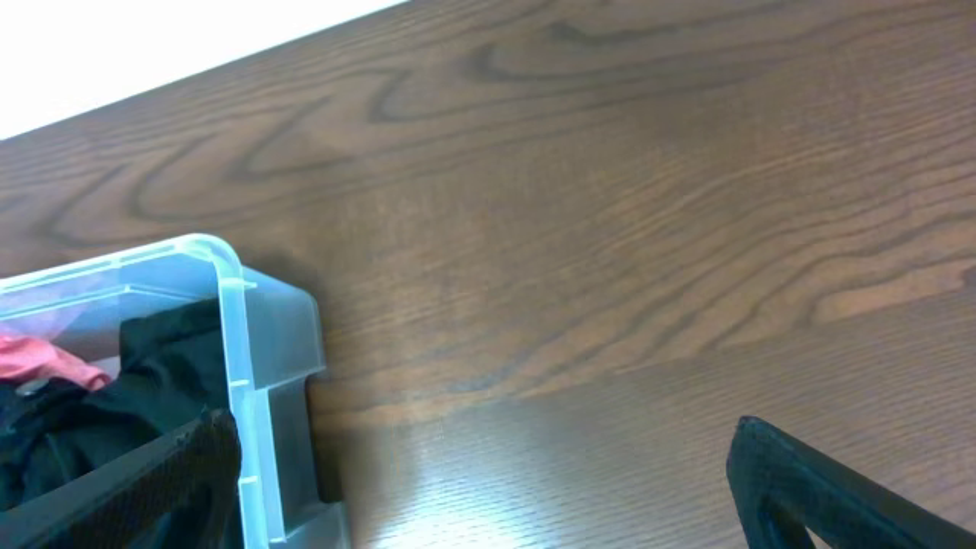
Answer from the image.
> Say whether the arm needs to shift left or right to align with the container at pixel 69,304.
The container at pixel 69,304 lies to the gripper's left.
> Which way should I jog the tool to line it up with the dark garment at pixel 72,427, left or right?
For alignment with the dark garment at pixel 72,427, the direction of travel is left.
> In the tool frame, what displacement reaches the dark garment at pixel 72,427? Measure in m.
In the end effector's own frame, reaching the dark garment at pixel 72,427 takes a move of 0.316 meters to the left, 0.192 meters down and 0.217 meters forward.
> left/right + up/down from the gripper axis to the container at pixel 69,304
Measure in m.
The sideways and vertical offset from the gripper's axis to the container at pixel 69,304 is 0.266 meters to the left and 0.077 meters down.
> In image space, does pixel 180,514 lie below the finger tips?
Yes.
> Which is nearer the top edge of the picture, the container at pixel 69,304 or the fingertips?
The container at pixel 69,304 is nearer the top of the picture than the fingertips.
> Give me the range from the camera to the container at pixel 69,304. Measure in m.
The range from the camera to the container at pixel 69,304 is 0.313 meters.
